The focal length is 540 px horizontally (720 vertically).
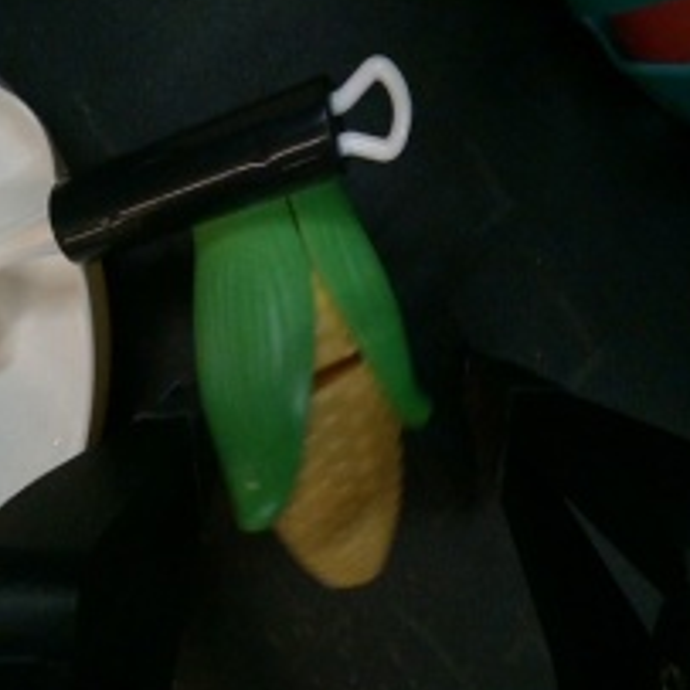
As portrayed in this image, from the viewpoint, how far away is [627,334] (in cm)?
15.8

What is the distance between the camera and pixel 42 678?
6.8cm

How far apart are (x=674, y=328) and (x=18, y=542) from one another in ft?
0.548

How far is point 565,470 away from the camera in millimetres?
101

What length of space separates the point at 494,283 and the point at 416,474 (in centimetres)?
4.7

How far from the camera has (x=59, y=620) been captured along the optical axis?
0.069m

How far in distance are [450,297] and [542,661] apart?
0.087m

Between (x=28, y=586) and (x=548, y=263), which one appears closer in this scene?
(x=28, y=586)

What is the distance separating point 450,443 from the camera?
0.522ft

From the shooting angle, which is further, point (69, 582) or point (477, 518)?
point (477, 518)

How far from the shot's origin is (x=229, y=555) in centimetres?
15.9

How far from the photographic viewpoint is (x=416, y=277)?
0.155 metres

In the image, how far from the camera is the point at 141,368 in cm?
15.4

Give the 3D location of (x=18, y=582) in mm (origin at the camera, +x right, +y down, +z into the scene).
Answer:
(-43, 24, 69)

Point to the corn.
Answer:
[321,406]

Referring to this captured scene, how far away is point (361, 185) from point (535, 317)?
0.190 ft

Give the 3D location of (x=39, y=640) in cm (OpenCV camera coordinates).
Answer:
(-4.0, 2.9, 6.9)
